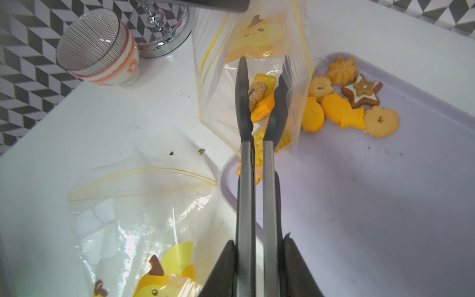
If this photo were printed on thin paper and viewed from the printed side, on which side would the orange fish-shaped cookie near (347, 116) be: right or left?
right
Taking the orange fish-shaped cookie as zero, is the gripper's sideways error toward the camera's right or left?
left
